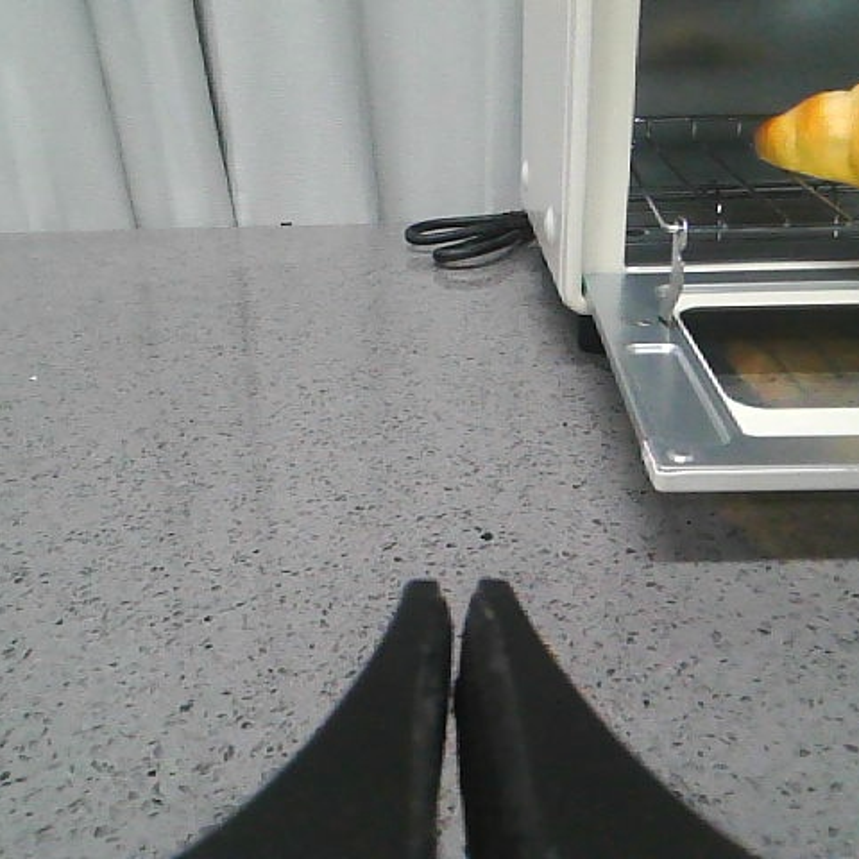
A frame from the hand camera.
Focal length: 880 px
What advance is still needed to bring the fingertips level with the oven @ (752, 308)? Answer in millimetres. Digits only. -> 251
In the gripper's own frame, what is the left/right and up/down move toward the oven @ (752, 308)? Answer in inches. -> right 4.9; down 0.9
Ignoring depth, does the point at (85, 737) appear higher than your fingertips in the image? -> no
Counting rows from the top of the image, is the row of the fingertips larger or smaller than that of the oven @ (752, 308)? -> larger
